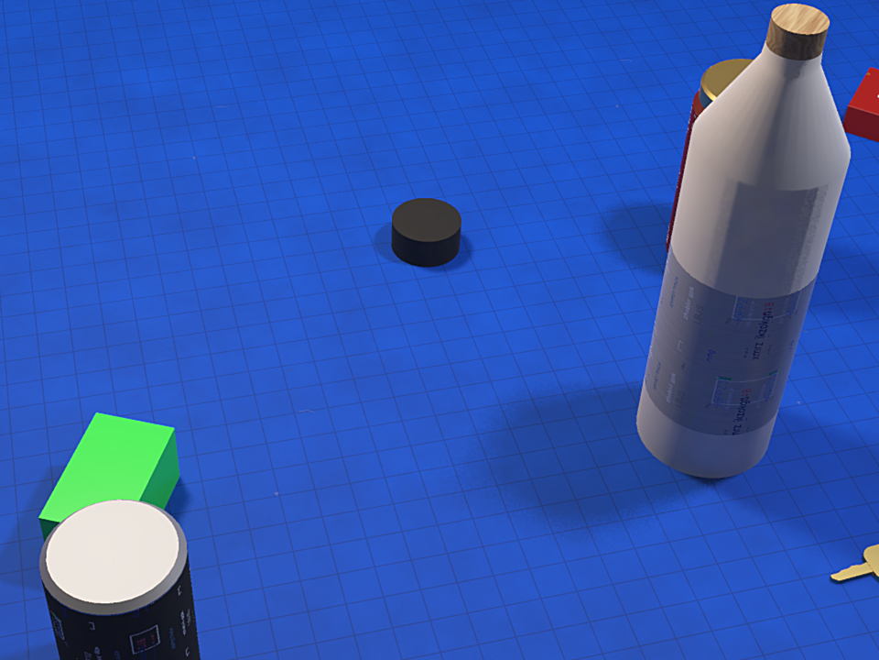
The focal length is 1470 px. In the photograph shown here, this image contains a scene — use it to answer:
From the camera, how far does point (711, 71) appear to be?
101.7 cm

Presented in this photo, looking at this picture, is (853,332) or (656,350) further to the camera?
(853,332)

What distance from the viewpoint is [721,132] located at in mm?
800

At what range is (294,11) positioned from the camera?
52.82 inches

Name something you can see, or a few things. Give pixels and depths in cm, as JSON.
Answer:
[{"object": "can", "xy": [120, 585], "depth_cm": 73.2}]

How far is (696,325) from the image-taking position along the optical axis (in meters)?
0.871

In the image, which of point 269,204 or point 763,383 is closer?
point 763,383

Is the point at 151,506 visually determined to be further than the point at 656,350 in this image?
No

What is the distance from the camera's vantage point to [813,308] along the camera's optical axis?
1.073 metres

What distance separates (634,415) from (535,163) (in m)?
0.283

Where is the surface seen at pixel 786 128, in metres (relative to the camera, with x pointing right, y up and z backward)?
(0.184, 0.107, -0.781)

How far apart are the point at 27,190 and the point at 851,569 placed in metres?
0.666

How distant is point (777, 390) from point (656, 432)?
8.4 cm

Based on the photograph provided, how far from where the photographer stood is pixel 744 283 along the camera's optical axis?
2.743 feet

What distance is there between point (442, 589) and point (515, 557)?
2.00 inches

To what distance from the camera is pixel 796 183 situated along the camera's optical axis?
78.9 cm

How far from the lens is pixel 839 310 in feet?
3.519

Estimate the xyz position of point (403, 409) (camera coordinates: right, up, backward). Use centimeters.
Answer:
(-2.4, -5.3, -98.1)
